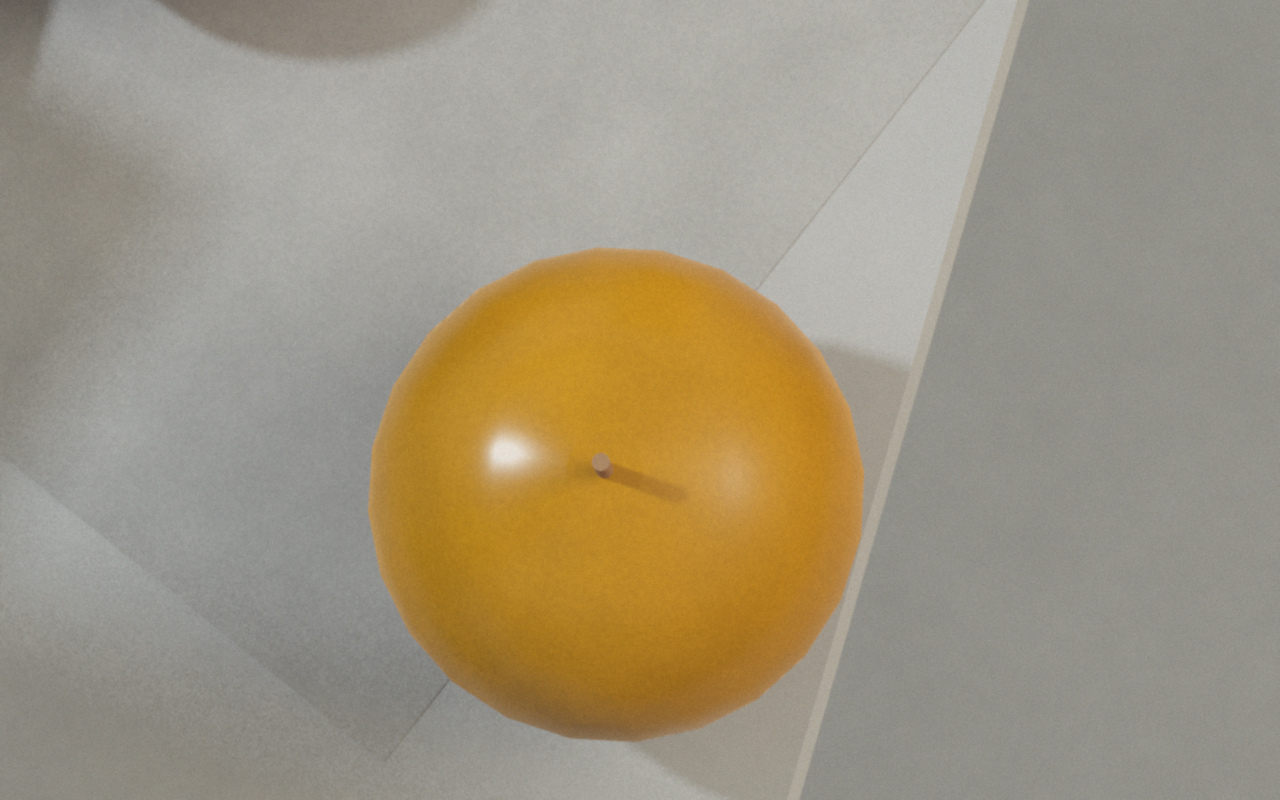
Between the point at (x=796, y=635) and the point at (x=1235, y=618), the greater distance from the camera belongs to the point at (x=1235, y=618).
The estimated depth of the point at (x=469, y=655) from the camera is 40.8 centimeters.
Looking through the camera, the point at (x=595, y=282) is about 40.9 centimeters away.
